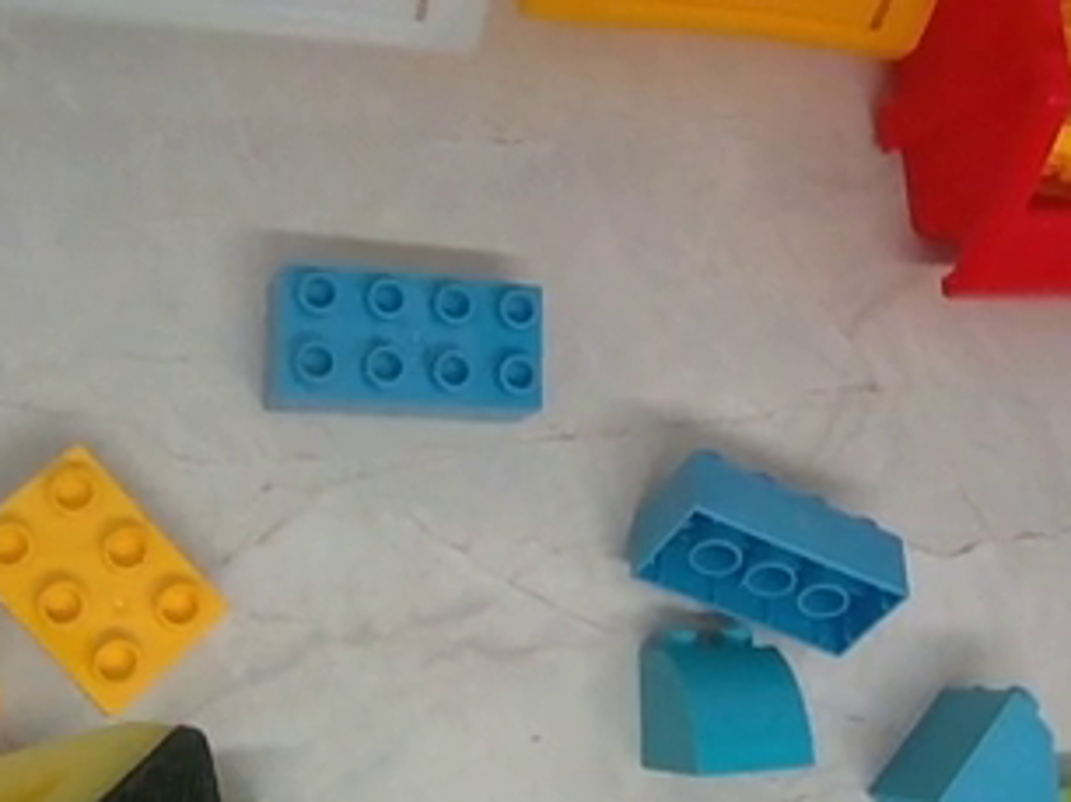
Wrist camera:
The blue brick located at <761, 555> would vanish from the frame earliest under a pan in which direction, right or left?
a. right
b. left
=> b
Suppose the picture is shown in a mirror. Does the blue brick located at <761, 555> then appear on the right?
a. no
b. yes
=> a
